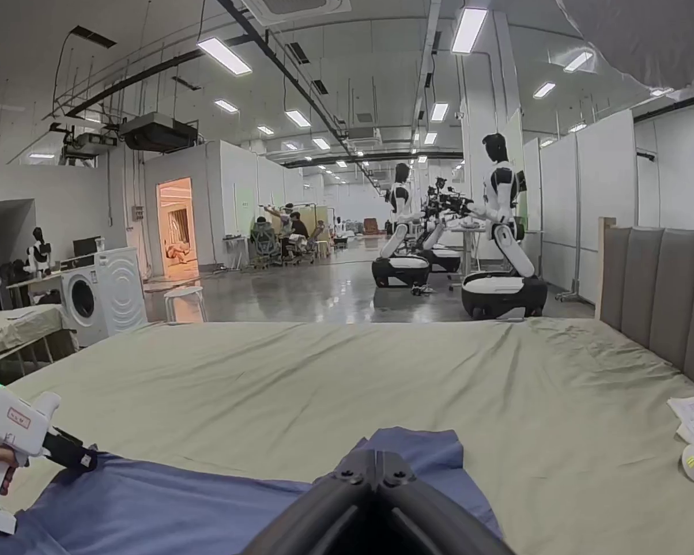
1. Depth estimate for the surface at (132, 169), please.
roughly 6971 mm
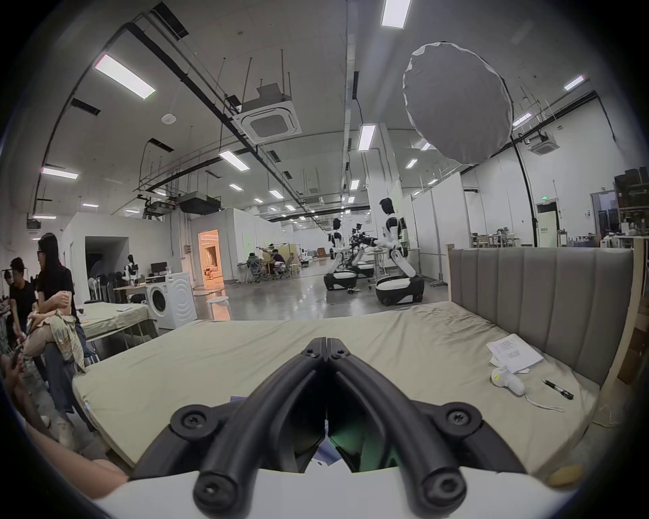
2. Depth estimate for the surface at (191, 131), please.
roughly 4369 mm
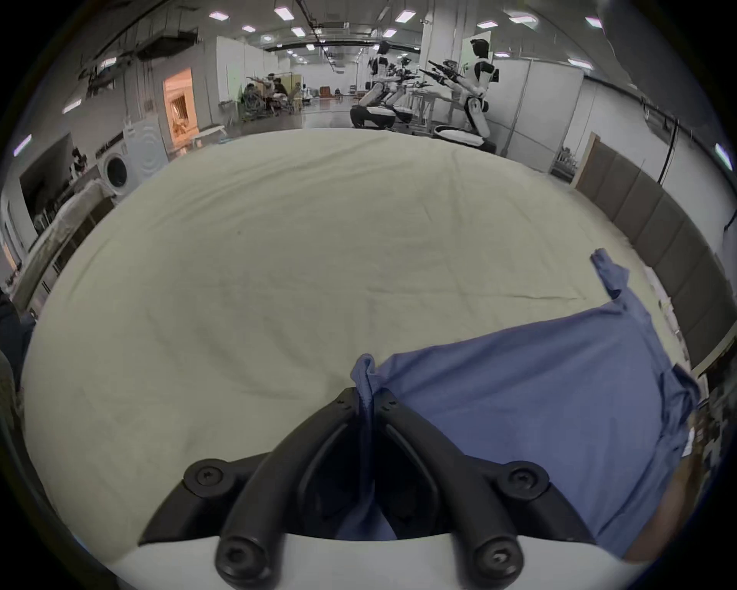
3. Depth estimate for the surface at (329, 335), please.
roughly 137 mm
